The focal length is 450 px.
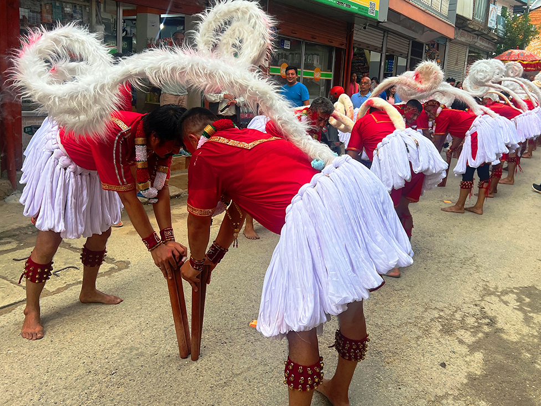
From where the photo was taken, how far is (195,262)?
7.49ft

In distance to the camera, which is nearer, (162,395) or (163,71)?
(163,71)

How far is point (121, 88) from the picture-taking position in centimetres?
211

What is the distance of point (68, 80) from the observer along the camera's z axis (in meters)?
2.67

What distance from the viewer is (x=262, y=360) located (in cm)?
262

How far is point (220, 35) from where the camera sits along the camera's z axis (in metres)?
2.42

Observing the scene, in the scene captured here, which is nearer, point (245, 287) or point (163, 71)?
point (163, 71)

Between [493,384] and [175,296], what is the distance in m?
1.83

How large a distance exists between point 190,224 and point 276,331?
0.68 metres

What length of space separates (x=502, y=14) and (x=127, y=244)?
27.8m

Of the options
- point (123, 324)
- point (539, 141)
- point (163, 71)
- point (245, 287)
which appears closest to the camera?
point (163, 71)

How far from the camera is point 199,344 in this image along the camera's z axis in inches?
101

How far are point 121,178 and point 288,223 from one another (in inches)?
40.9

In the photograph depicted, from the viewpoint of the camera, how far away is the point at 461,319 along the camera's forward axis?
10.6 ft

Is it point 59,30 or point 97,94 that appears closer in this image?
point 97,94

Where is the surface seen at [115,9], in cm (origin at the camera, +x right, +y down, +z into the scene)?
(-221, -276, 649)

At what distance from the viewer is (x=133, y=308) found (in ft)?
10.3

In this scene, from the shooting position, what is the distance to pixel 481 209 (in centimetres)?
624

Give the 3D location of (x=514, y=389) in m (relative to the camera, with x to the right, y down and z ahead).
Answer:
(1.33, 1.02, 2.47)

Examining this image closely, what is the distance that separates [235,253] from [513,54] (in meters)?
12.9

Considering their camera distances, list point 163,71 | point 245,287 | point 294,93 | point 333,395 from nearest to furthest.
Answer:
point 163,71
point 333,395
point 245,287
point 294,93

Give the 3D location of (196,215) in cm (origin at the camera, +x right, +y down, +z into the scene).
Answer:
(-34, 6, 208)

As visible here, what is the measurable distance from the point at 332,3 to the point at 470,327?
844 cm
